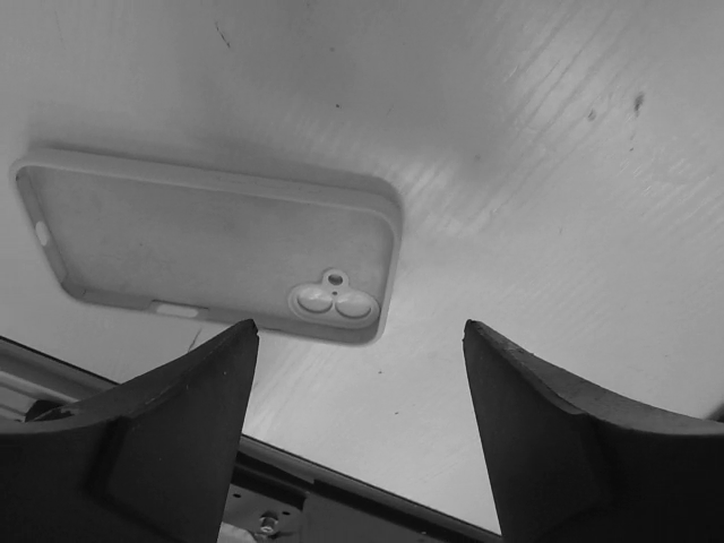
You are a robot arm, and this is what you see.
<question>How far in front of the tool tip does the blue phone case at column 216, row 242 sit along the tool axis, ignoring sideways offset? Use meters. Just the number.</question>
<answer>0.048</answer>
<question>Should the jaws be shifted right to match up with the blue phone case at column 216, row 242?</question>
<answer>No</answer>
